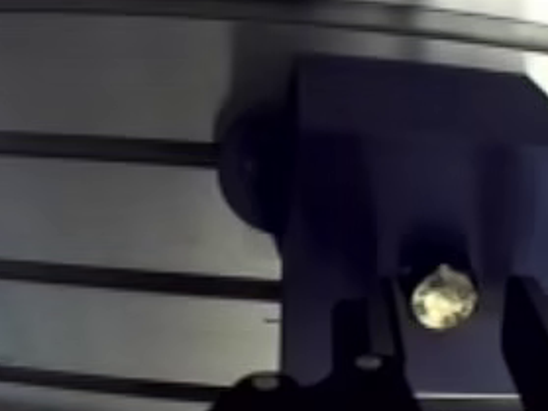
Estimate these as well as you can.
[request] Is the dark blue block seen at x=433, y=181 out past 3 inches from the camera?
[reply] Yes
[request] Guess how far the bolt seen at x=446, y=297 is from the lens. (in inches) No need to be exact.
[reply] 7 inches
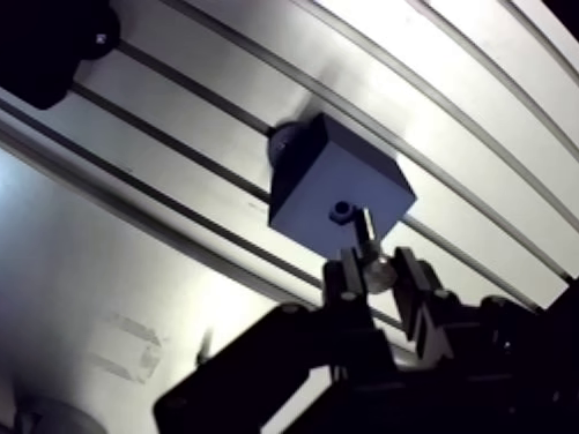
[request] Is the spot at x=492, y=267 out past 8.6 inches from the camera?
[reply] Yes
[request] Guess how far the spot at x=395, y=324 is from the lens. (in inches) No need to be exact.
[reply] 18 inches
